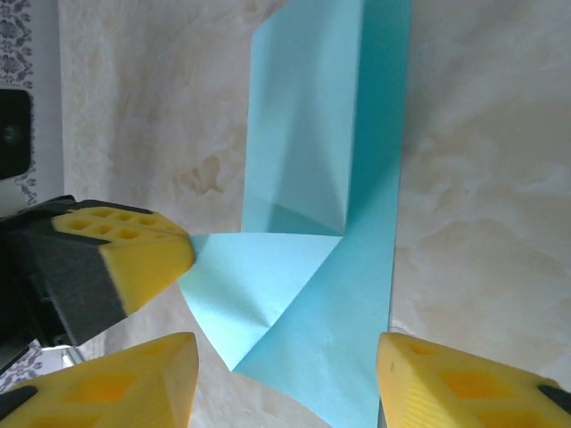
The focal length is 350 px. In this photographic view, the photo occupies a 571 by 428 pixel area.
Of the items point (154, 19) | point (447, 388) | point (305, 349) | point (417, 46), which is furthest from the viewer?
point (154, 19)

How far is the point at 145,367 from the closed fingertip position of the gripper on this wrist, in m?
0.04

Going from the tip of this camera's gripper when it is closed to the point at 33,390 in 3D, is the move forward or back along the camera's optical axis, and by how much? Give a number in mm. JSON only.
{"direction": "back", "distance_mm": 30}

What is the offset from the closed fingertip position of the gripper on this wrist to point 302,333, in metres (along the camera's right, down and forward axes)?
(0.008, 0.025, 0.089)

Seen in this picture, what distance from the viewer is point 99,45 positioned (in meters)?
0.43

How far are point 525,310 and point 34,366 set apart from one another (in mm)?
839

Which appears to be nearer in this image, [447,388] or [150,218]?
[447,388]

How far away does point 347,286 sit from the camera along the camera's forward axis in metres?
0.16

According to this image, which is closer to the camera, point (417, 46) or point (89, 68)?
point (417, 46)

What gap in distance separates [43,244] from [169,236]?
52mm

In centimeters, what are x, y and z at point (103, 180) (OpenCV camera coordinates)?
(-23.2, -4.7, 44.3)

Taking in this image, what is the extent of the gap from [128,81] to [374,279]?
1.103ft

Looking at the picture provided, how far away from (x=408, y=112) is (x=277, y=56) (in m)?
0.08

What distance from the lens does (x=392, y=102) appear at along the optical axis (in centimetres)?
13.9

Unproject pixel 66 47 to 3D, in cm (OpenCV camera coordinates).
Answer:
(-36.4, -28.3, 57.6)

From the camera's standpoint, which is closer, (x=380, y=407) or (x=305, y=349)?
(x=380, y=407)

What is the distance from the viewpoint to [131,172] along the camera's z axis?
36.4 cm

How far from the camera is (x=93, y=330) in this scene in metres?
0.16

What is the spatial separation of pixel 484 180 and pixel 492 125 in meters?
0.02

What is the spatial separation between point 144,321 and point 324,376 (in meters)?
0.24

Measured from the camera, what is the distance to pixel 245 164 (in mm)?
209

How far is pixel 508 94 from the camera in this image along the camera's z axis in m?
0.11

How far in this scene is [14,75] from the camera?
24.75 inches

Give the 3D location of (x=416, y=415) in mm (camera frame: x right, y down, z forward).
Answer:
(26, 40, 69)

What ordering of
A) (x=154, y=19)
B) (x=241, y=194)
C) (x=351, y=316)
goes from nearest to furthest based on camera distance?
(x=351, y=316)
(x=241, y=194)
(x=154, y=19)

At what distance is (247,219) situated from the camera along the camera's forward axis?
206mm

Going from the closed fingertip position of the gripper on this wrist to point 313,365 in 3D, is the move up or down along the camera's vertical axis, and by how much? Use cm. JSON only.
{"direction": "down", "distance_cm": 3.9}
